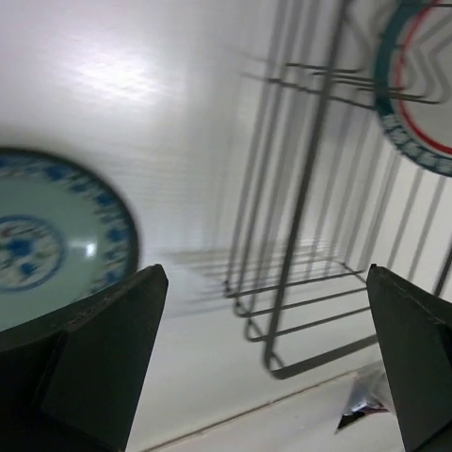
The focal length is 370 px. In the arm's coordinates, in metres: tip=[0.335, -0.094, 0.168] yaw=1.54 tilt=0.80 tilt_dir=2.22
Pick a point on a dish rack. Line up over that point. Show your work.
Dish rack: pixel (322, 171)
Where the gripper would land: (129, 182)
Error right in the image ≈ 0.194 m
Error up in the image ≈ -0.026 m (measured parallel to the ground, though from here the point appears above the landing spot)
Image right, in the arm's axes = (cos(yaw), sin(yaw)) = (cos(1.54), sin(1.54)) = (0.031, 1.000)
Image up, in the arm's axes = (-sin(yaw), cos(yaw)) = (-1.000, 0.031)
Move = error right × image right + error up × image up = 0.194 × (0.031, 1.000) + (-0.026) × (-1.000, 0.031) = (0.032, 0.193) m
Target = tip + move = (0.335, -0.094) + (0.032, 0.193) = (0.367, 0.099) m
Length of the move = √(0.032² + 0.193²) = 0.196 m
Lined up before the move (within 0.02 m)? 0.196 ≥ 0.02, so no
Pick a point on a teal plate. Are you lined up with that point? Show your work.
Teal plate: pixel (56, 233)
Where the gripper would land: (129, 182)
Error right in the image ≈ -0.053 m
Error up in the image ≈ -0.025 m
Image right, in the arm's axes = (cos(yaw), sin(yaw)) = (cos(1.54), sin(1.54)) = (0.031, 1.000)
Image up, in the arm's axes = (-sin(yaw), cos(yaw)) = (-1.000, 0.031)
Move = error right × image right + error up × image up = -0.053 × (0.031, 1.000) + (-0.025) × (-1.000, 0.031) = (0.023, -0.054) m
Target = tip + move = (0.335, -0.094) + (0.023, -0.054) = (0.358, -0.148) m
Length of the move = √(0.023² + (-0.054)²) = 0.059 m
Lined up (within 0.02 m)? 0.059 ≥ 0.02, so no
